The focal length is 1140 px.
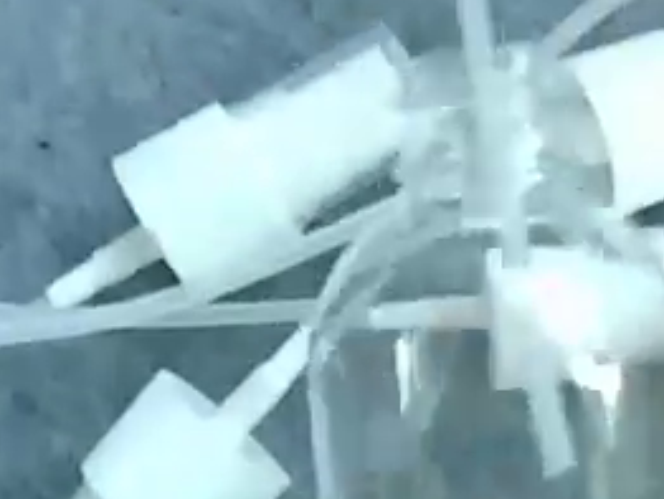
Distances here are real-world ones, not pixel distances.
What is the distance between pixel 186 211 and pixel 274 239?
0.01 m

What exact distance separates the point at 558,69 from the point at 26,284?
81 millimetres

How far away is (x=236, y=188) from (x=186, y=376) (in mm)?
30

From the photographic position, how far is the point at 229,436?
0.15 metres

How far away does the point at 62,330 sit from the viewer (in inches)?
6.54

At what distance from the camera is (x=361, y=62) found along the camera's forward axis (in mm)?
158

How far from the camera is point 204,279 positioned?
15.6cm

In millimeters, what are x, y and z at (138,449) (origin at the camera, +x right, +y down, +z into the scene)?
(-25, 25, 145)

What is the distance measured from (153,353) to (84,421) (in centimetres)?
1.4

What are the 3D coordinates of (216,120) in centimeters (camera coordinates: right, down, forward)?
(-1.5, -1.7, 15.6)

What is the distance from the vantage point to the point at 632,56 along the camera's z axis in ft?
0.51

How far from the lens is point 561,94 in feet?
0.50

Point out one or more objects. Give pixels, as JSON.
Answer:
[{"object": "clear bottle", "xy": [508, 426]}]

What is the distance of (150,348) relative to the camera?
0.17 m

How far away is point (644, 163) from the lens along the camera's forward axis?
0.495ft
